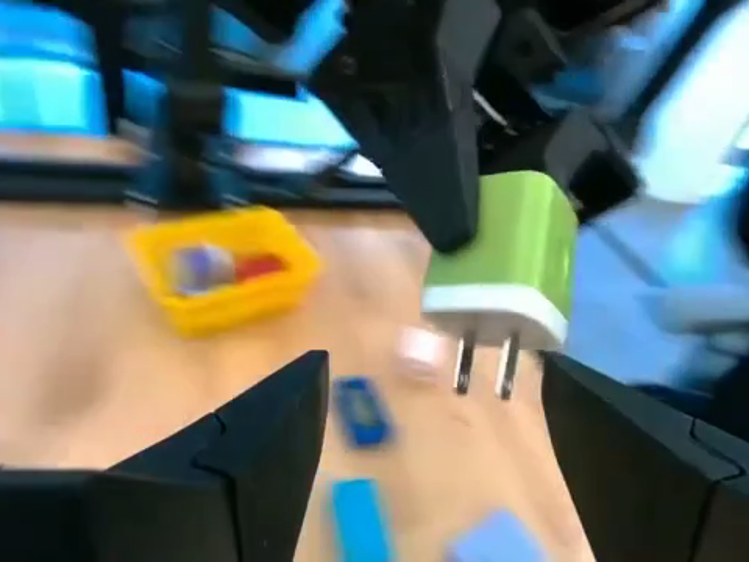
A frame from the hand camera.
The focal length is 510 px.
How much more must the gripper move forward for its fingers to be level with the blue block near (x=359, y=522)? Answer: 18.5 cm
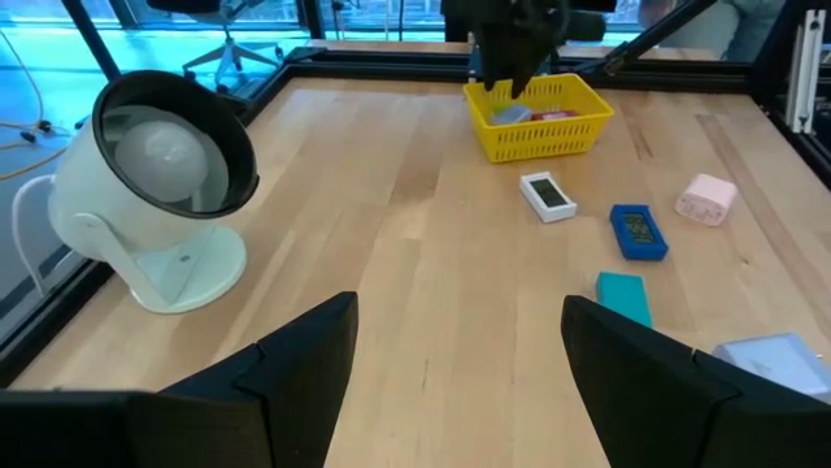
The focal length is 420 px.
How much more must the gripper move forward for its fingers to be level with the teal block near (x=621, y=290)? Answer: 21.2 cm
